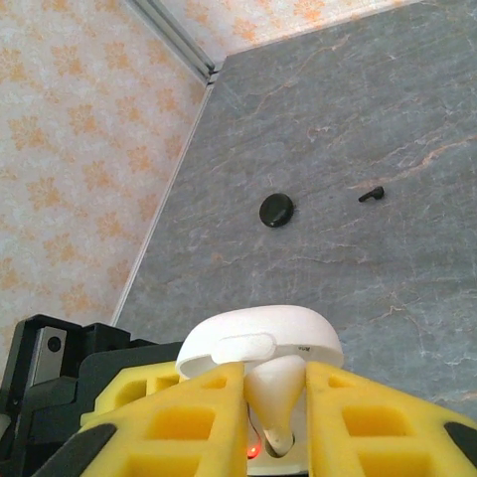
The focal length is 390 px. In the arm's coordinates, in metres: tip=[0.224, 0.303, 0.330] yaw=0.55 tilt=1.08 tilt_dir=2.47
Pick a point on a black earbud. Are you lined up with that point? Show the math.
Black earbud: at (373, 194)
Spot straight below the gripper: (279, 381)
Error right in the image ≈ -0.056 m (measured in the arm's xy plane; from this camera angle, the point appears right of the landing spot)
Error up in the image ≈ 0.258 m
Image right, in the arm's axes = (cos(yaw), sin(yaw)) = (cos(0.55), sin(0.55)) = (0.853, 0.523)
Image up, in the arm's axes = (-sin(yaw), cos(yaw)) = (-0.523, 0.853)
Move = error right × image right + error up × image up = -0.056 × (0.853, 0.523) + 0.258 × (-0.523, 0.853) = (-0.183, 0.191) m
Goal = tip + move = (0.224, 0.303) + (-0.183, 0.191) = (0.041, 0.494) m
Length of the move = √((-0.183)² + 0.191²) = 0.265 m
Lined up (within 0.02 m)? 0.265 ≥ 0.02, so no
